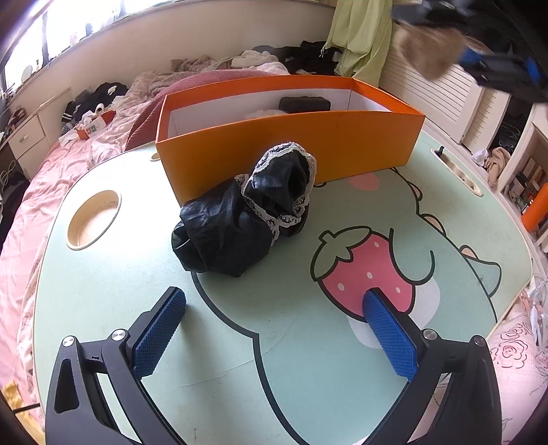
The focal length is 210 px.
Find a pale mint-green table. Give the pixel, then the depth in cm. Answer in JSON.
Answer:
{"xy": [102, 290], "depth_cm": 10.8}

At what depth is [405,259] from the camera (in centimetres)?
13.0

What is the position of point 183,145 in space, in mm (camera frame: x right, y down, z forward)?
(-53, -50, 111)

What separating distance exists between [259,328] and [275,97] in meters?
0.237

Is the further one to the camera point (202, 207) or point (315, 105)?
point (315, 105)

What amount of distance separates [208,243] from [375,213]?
0.420 ft

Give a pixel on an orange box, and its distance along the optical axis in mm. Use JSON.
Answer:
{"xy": [359, 140], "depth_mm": 153}

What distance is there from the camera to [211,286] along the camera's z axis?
118mm

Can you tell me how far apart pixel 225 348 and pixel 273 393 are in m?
0.034

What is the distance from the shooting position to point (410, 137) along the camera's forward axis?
170 millimetres

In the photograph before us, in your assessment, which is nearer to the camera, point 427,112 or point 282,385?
point 282,385

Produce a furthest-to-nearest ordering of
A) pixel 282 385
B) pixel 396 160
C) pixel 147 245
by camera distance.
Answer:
pixel 396 160 > pixel 147 245 > pixel 282 385

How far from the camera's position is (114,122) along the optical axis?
63.6cm

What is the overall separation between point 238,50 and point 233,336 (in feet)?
4.553

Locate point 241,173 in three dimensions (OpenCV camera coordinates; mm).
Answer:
(-22, -39, 142)

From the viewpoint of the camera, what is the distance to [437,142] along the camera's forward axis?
277mm

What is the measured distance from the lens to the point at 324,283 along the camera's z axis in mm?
120

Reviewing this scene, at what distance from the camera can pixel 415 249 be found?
135 millimetres

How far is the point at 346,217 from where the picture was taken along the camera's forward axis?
153 mm
